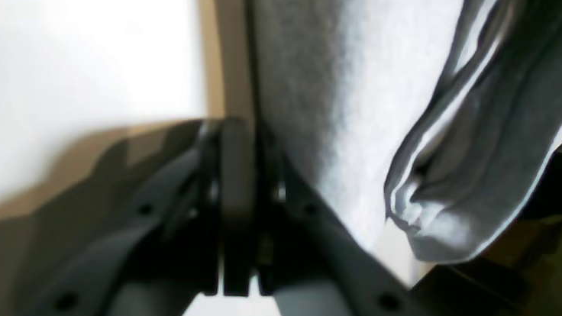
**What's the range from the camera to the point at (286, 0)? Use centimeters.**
10.5

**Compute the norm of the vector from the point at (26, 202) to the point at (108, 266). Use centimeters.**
3.6

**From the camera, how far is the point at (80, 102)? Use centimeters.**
8.8

